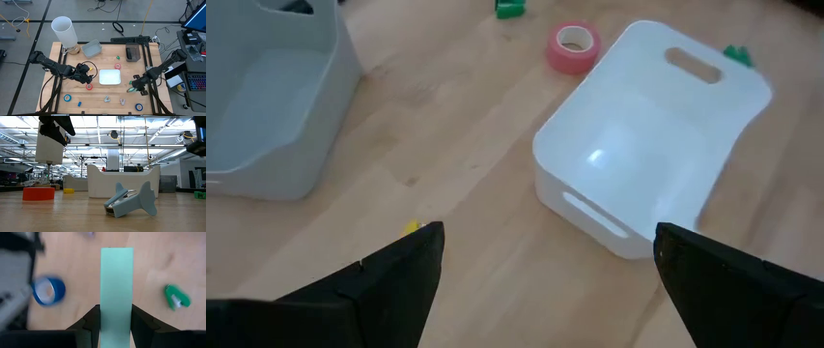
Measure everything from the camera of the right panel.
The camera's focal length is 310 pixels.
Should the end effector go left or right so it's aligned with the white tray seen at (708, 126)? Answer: Right.
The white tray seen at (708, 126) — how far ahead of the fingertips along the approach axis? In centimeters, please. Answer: About 23.2 cm.
